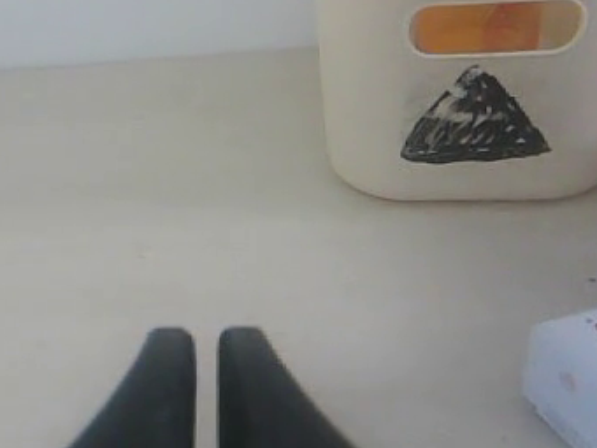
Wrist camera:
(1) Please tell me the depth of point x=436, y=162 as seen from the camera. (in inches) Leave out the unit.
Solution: 18.7
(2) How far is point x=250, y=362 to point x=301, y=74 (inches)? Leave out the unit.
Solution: 22.1
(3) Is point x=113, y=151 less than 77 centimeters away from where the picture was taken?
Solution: yes
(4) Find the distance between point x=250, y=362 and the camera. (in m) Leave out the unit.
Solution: 0.108
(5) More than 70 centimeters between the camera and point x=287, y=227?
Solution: no
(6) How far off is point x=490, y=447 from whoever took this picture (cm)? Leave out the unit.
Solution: 35.6
